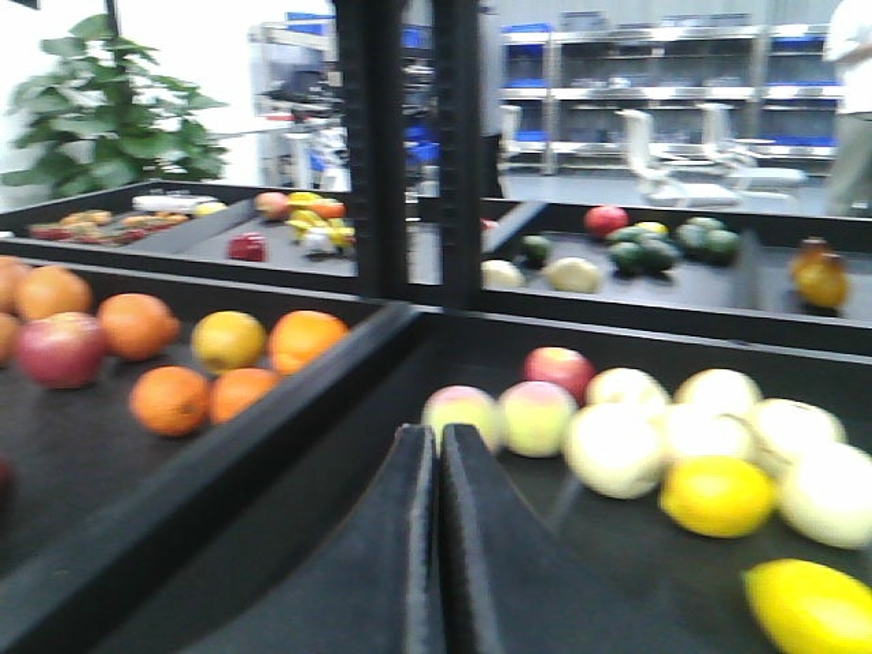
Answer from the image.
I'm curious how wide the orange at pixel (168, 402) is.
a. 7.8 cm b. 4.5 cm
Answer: a
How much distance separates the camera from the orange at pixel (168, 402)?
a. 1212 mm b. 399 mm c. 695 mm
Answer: c
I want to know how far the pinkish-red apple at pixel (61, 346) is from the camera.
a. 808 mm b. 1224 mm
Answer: a
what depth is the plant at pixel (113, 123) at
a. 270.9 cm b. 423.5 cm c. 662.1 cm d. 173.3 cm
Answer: a
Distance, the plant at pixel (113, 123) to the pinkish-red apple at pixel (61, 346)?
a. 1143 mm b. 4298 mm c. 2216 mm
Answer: c
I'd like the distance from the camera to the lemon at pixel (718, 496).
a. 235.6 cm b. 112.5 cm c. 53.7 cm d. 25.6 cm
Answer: c
